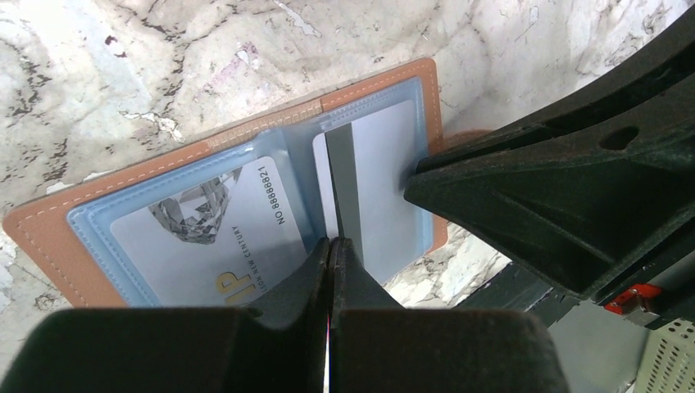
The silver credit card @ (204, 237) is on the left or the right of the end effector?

Left.

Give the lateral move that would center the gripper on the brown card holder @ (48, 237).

84 millimetres to the left.

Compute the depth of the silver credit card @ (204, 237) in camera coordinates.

Approximately 128 millimetres.

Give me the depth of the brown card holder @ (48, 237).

Approximately 106 millimetres.

